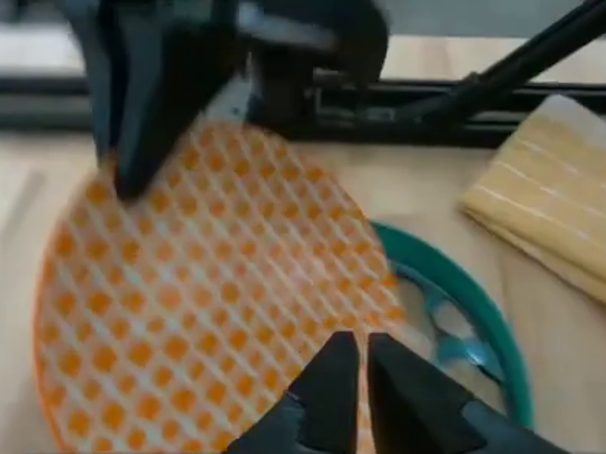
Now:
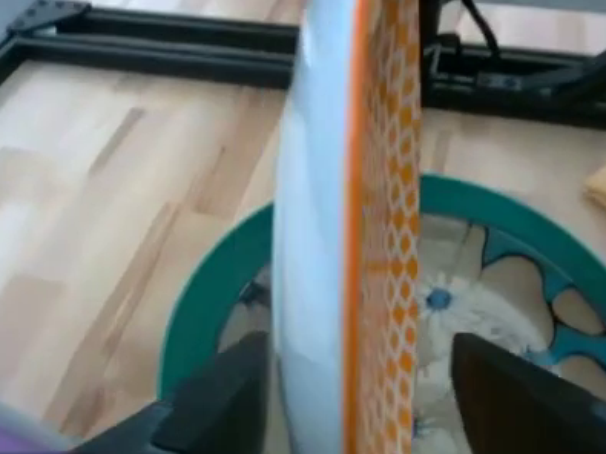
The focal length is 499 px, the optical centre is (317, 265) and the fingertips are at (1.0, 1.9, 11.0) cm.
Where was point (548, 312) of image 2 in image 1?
[431, 324]
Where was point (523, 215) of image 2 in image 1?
[402, 241]
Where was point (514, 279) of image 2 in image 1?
[400, 298]
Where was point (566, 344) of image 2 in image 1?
[448, 351]
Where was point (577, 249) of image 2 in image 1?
[448, 266]
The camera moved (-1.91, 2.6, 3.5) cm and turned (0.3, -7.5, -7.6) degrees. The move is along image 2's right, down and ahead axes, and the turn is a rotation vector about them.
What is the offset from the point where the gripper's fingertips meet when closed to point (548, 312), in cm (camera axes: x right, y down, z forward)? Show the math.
Match in image 1: (431, 324)
Lens distortion: small
Without the rotation = (431, 324) rotated by (-0.3, 7.5, 7.6) degrees = (493, 349)
Disparity in x = 493 − 548 = -55 px
Pixels from centre = 493 − 317 = 176 px
Depth = (focal length × move right − pixels from centre × move ahead) / disparity = (499 × (-1.91) − 176 × 3.5) / (-55) = (-953.09 − 616) / (-55) = -1569.09 / (-55) = 28.5 cm
Right of the camera = (x − centre x) × depth / focal length = (548 − 317) × 28.5 / 499 = 13.2 cm
Down from the camera = (y − centre y) × depth / focal length = (312 − 265) × 28.5 / 499 = 2.7 cm
From the fingertips = (right, down, depth) − fingertips = (13.2, 2.7, 28.5) − (1.0, 1.9, 11.0) = (12.2, 0.8, 17.5) cm
Would the fingertips close on that exact spot? no
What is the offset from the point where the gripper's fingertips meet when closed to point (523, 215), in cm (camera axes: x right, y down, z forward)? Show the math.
Match in image 1: (402, 241)
Lens distortion: small
Without the rotation = (402, 241) rotated by (-0.3, 7.5, 7.6) degrees = (473, 259)
Disparity in x = 473 − 523 = -50 px
Pixels from centre = 473 − 317 = 156 px
Depth = (focal length × move right − pixels from centre × move ahead) / disparity = (499 × (-1.91) − 156 × 3.5) / (-50) = (-953.09 − 546) / (-50) = -1499.09 / (-50) = 30.0 cm
Right of the camera = (x − centre x) × depth / focal length = (523 − 317) × 30.0 / 499 = 12.4 cm
Down from the camera = (y − centre y) × depth / focal length = (215 − 265) × 30.0 / 499 = -3.0 cm
From the fingertips = (right, down, depth) − fingertips = (12.4, -3.0, 30.0) − (1.0, 1.9, 11.0) = (11.4, -4.9, 19.0) cm
Would the fingertips close on that exact spot? no
